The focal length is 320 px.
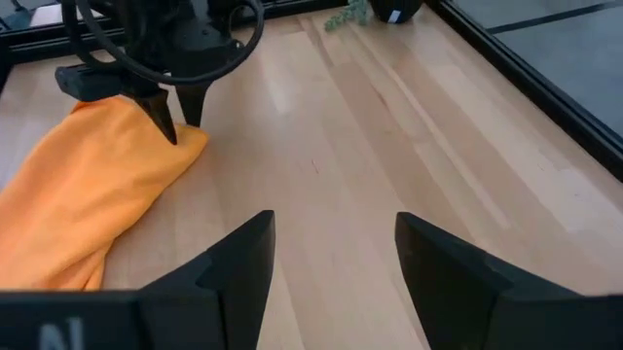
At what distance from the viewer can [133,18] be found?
272 millimetres

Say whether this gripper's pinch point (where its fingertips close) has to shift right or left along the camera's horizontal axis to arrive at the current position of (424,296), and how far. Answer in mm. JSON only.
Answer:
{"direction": "right", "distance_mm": 21}

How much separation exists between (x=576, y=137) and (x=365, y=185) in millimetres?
274

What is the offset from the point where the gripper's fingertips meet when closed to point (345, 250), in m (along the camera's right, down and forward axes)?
(0.025, 0.054, 0.203)

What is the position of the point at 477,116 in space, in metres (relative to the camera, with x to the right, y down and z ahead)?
(0.223, -0.080, 0.417)

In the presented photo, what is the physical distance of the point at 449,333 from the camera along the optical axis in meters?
0.075

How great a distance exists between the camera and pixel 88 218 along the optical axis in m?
0.312

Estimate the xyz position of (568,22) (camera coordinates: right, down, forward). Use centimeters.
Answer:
(162.3, -96.0, 196.3)

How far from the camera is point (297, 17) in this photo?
1.854ft

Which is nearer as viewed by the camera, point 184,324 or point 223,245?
point 184,324

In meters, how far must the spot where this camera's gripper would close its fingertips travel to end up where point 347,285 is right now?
0.201

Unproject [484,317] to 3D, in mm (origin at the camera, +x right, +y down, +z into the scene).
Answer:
(34, 28, 62)

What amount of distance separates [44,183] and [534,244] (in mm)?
518

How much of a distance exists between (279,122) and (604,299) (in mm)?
395

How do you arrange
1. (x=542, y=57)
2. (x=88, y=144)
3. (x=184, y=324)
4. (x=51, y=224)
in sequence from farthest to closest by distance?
(x=542, y=57) > (x=88, y=144) > (x=51, y=224) > (x=184, y=324)

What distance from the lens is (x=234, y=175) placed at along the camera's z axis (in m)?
0.370

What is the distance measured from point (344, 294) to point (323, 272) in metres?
0.027

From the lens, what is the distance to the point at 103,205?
319 mm

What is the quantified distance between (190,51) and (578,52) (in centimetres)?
230.1

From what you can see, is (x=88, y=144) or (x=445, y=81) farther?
(x=445, y=81)

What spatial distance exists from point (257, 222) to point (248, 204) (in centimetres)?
26.0

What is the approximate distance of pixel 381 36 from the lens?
0.522m

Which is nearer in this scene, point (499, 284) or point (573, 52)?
point (499, 284)

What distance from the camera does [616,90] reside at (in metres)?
1.581

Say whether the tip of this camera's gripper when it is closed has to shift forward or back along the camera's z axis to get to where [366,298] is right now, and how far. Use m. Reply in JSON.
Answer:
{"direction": "forward", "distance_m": 0.175}

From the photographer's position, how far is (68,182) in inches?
13.58

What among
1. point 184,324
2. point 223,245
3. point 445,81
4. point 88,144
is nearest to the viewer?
point 184,324
